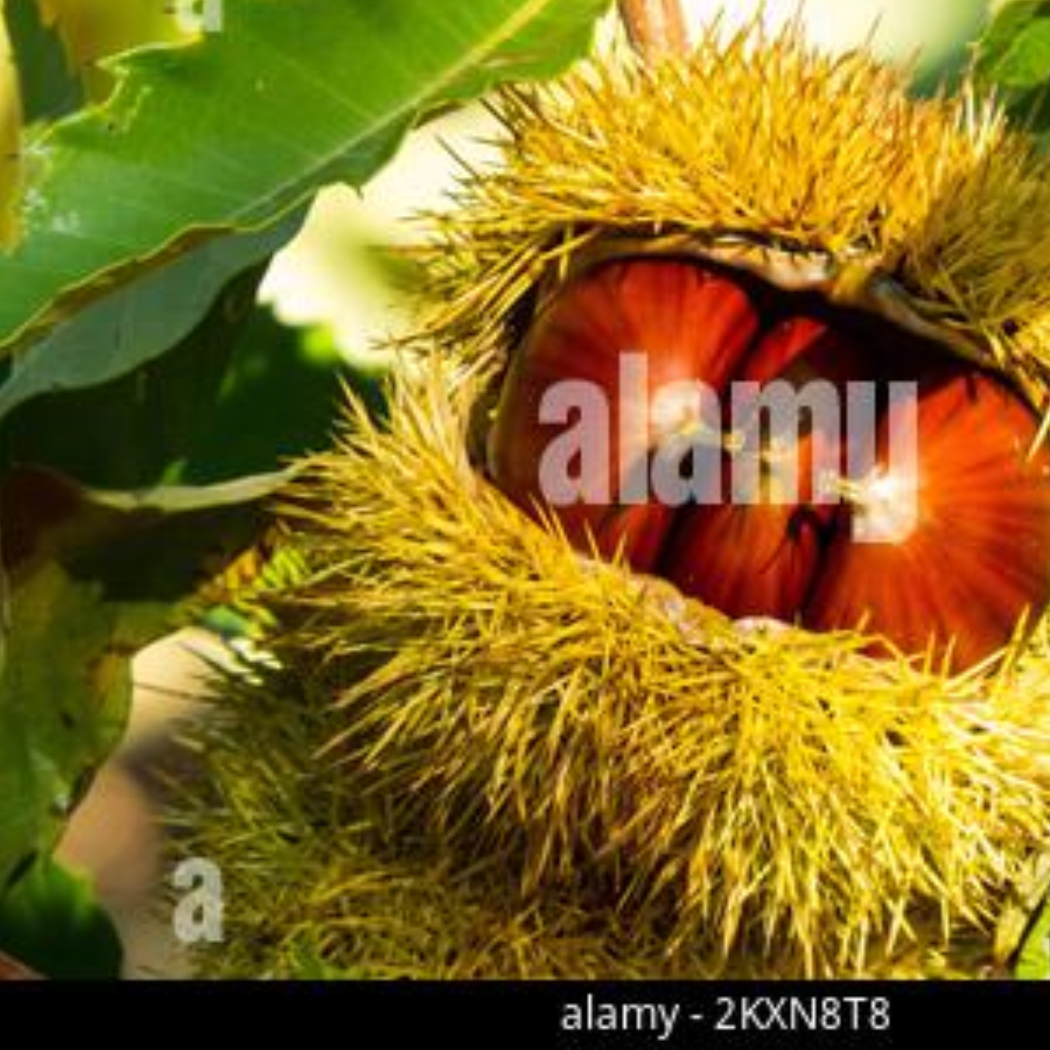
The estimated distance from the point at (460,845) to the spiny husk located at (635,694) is 3 cm.
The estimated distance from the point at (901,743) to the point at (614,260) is 5 cm.
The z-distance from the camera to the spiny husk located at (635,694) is 33 cm.
